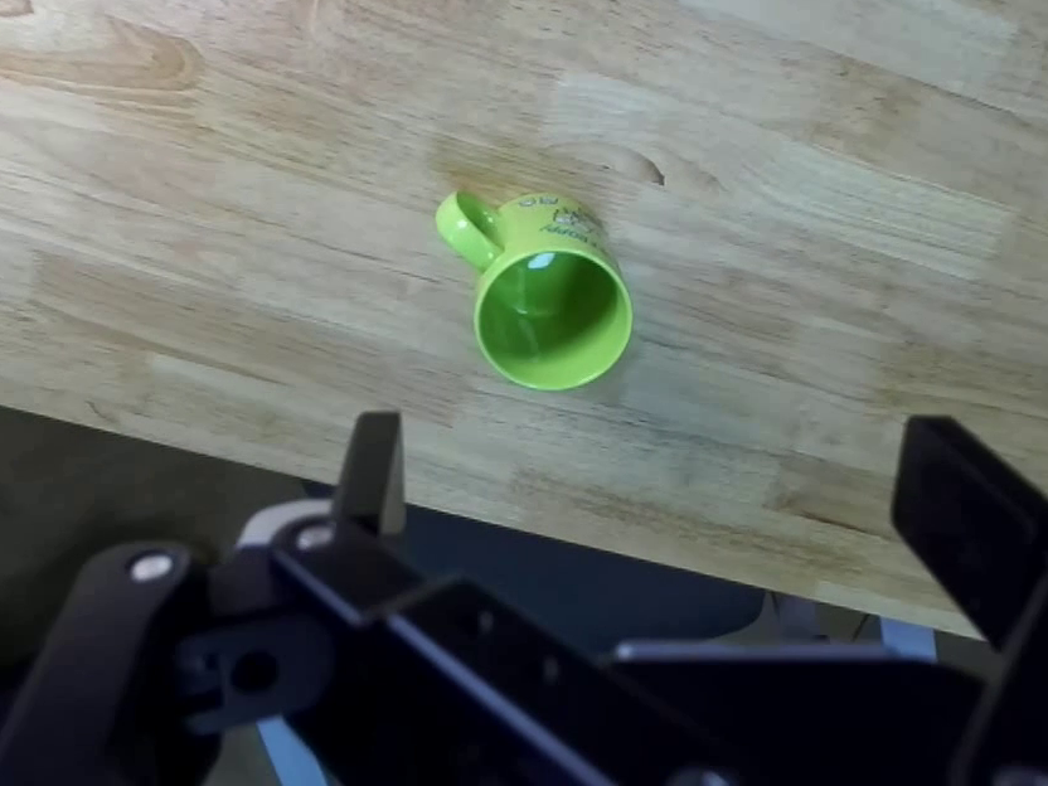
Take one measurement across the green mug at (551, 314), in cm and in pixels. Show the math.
Physical size ~ 11.5 cm
Edges: (512, 201), (576, 385)
Apparent size = sqrt((576 - 512)**2 + (385 - 201)**2) = 195 px
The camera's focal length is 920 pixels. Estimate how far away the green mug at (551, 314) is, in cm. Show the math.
Depth = focal length * physical size / apparent size = 920 * 11.5 / 195 = 54.3 cm
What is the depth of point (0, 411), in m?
1.438
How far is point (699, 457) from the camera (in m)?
0.654
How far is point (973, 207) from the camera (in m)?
0.572
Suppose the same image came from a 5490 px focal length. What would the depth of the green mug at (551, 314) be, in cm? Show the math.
Depth = focal length * physical size / apparent size = 5490 * 11.5 / 195 = 323.8 cm
